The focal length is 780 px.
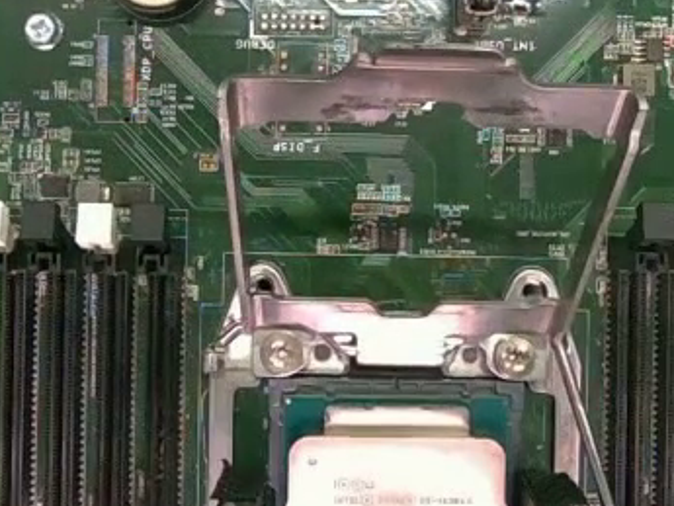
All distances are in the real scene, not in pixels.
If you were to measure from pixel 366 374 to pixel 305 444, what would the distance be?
18 millimetres

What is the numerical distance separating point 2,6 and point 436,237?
10.3 cm

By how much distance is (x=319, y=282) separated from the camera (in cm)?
16.1

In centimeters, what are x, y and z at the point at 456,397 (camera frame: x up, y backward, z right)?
(-2.9, -15.7, 2.4)

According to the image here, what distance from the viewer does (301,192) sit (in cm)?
16.1

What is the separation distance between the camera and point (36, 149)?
161mm

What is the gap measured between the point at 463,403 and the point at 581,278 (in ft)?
0.116

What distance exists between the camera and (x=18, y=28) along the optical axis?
0.159m

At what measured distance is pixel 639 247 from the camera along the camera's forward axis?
0.147 meters

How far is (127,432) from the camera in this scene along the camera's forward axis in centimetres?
16.1

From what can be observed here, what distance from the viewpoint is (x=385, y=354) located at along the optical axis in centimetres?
15.6

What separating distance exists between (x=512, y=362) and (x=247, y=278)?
56mm

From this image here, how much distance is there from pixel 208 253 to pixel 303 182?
2.5 cm

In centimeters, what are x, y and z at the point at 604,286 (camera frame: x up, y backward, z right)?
(-0.7, -16.1, 5.6)

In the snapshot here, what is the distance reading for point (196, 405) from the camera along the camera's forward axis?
0.161 metres

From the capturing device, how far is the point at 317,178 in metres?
0.161

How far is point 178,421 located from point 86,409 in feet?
0.062

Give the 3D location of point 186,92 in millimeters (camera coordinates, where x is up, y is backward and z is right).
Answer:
(33, -160, -31)
